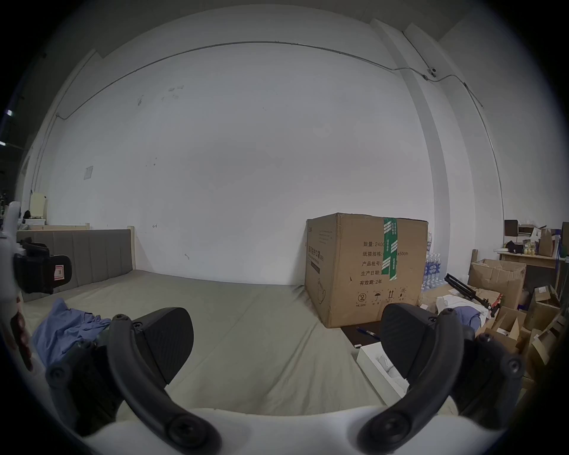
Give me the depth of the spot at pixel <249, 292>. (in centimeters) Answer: approximately 100.8 cm
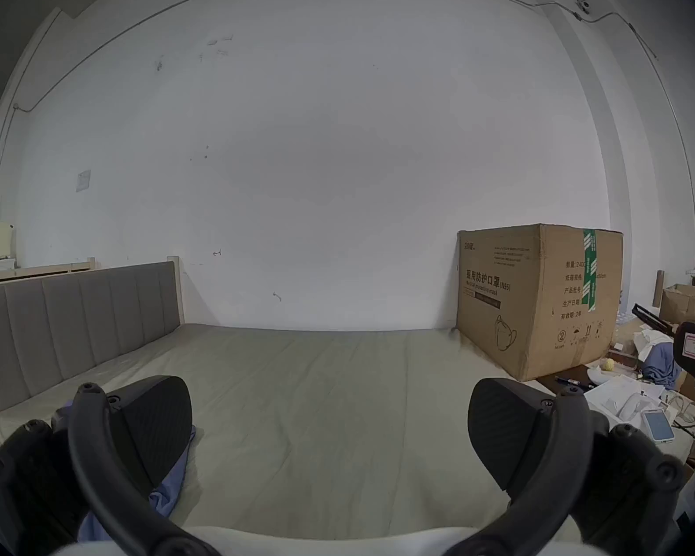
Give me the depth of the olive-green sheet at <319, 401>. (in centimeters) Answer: approximately 63.4 cm
